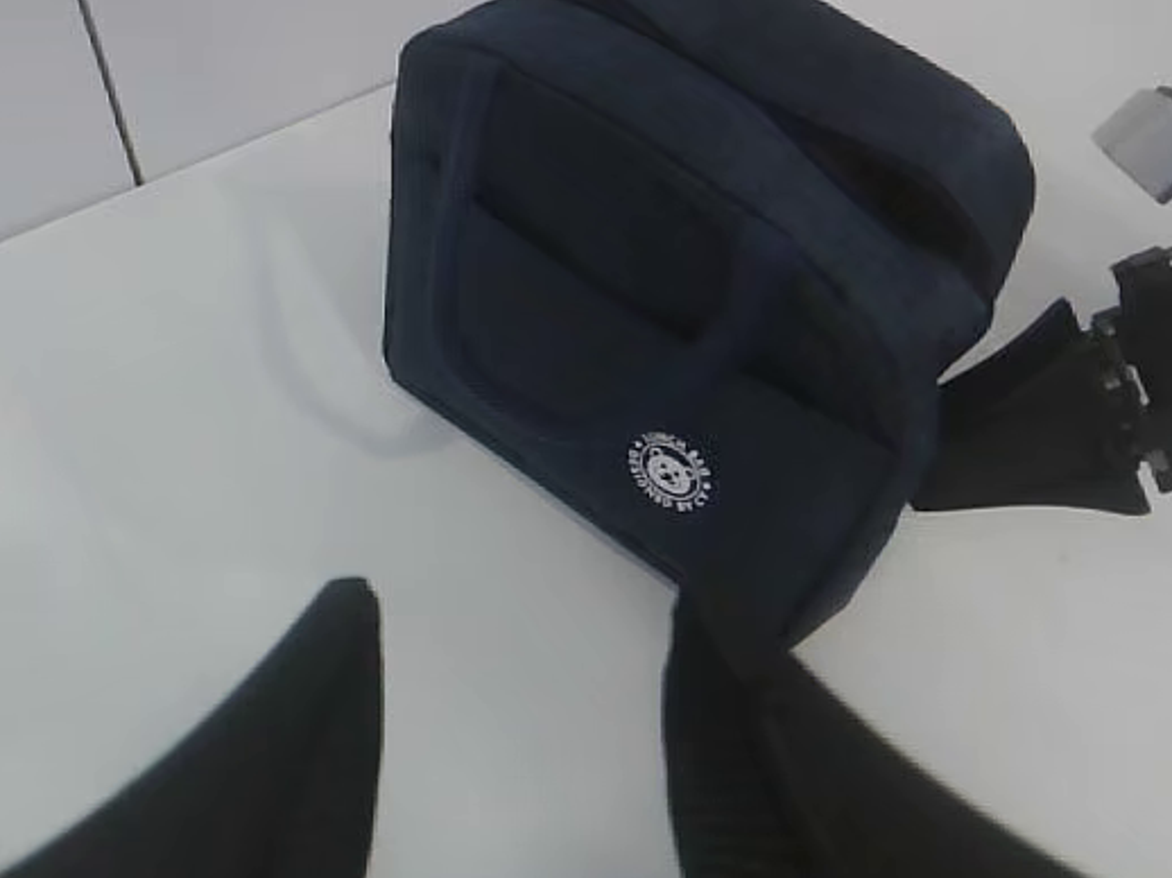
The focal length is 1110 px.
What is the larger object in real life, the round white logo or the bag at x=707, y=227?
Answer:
the bag
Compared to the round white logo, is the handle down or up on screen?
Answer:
up
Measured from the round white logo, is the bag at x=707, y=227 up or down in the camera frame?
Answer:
up
